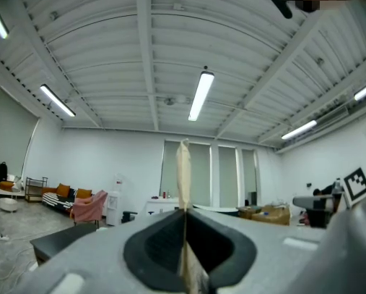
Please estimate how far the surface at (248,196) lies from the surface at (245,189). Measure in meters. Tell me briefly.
The 3D distance between the surface at (248,196) and the surface at (245,189) comes to 0.402 meters.
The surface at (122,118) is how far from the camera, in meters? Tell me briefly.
The surface at (122,118) is at a depth of 3.764 meters.
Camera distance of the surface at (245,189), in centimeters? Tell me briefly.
The range from the camera to the surface at (245,189) is 425.7 centimeters.
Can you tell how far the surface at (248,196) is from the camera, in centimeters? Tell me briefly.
Looking through the camera, the surface at (248,196) is about 418.2 centimeters away.
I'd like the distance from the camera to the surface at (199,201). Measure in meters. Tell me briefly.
The distance between the lens and the surface at (199,201) is 3.782 meters.
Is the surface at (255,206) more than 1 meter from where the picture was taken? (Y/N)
Y.
